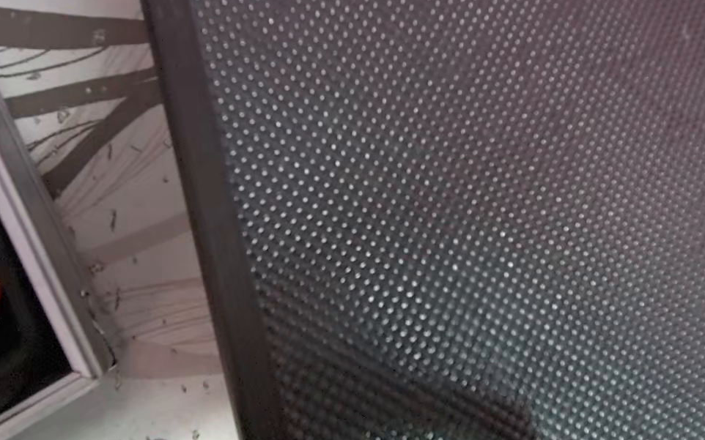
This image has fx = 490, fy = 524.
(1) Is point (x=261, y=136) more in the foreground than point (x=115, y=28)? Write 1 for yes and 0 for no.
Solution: 1
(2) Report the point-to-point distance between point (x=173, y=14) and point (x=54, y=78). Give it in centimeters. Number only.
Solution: 7.1
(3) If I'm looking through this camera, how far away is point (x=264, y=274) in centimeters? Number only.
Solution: 8.6
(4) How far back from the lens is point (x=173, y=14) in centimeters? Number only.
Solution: 8.4
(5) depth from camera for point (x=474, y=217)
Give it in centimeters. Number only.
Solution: 9.7
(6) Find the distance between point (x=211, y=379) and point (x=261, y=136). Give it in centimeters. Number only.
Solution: 8.0
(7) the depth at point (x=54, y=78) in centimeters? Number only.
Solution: 13.4
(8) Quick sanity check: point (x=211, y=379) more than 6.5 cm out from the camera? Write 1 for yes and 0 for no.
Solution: 1
